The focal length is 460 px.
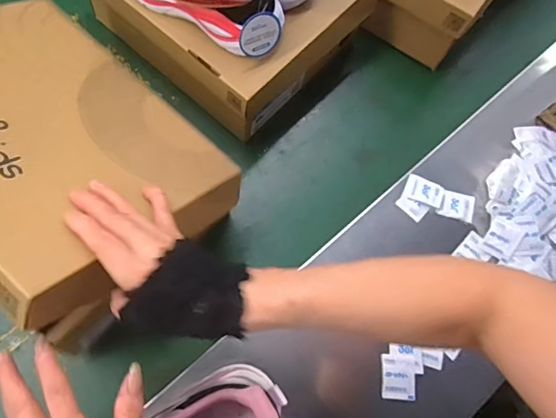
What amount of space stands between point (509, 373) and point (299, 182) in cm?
36.6

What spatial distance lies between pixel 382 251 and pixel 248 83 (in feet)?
0.824

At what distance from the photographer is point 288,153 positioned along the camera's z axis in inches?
24.45

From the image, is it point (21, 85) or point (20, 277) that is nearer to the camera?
point (20, 277)

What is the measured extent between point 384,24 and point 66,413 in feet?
1.991

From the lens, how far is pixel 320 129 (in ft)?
2.107

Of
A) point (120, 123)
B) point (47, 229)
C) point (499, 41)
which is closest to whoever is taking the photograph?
point (47, 229)

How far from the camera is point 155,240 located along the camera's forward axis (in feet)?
1.088

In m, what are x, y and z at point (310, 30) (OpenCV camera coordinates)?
(0.036, -0.209, 0.549)

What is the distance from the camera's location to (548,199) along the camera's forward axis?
0.575m

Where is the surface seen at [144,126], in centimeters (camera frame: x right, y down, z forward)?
(-13.4, -8.2, 45.3)

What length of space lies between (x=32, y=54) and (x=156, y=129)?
147 mm

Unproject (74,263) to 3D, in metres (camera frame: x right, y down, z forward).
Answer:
(-0.144, 0.038, 0.317)

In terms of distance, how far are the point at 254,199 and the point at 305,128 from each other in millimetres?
127

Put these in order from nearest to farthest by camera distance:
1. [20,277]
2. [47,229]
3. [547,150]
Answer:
[20,277] < [47,229] < [547,150]

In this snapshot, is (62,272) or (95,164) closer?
(62,272)

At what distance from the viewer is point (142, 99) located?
1.573 ft

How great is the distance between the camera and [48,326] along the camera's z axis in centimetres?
38.6

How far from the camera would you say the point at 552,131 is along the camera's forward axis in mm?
638

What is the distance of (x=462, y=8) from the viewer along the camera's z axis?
58.7 cm

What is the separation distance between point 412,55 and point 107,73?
431 mm

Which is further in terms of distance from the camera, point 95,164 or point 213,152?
point 213,152

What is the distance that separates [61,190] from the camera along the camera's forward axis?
1.177ft
